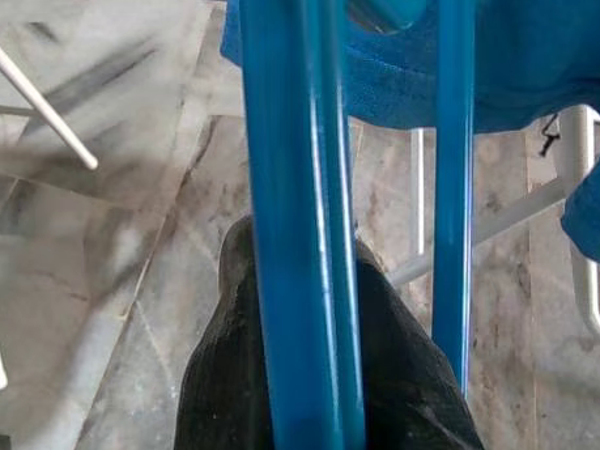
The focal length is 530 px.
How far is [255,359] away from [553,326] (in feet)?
2.890

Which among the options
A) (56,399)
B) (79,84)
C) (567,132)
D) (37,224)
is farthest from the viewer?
(79,84)

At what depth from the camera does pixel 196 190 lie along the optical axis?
94.5 centimetres

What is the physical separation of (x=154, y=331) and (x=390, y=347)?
0.800 metres

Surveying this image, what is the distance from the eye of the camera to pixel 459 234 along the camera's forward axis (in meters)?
0.102

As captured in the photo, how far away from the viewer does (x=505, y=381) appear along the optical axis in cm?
79.3

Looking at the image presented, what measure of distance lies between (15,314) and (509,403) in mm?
763

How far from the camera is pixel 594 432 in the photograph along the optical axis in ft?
2.496

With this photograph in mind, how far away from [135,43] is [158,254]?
0.543 metres

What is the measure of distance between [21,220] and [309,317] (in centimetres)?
99.0

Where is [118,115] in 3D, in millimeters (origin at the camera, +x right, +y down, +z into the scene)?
(-365, -220, 1032)

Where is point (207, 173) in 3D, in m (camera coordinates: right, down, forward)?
(-0.172, -0.096, 0.964)

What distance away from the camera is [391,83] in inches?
5.18

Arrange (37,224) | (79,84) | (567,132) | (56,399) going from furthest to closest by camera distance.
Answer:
(79,84) > (37,224) > (56,399) > (567,132)

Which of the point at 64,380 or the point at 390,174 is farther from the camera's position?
the point at 390,174

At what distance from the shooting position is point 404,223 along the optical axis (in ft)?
3.027

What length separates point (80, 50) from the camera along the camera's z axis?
1134mm

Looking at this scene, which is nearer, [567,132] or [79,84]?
[567,132]

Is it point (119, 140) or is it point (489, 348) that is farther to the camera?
point (119, 140)

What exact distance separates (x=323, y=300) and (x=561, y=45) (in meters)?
0.109

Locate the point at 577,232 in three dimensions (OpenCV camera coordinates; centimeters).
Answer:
(8.1, 0.2, 16.1)

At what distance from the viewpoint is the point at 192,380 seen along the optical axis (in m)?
0.066

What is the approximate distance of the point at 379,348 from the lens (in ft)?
0.210
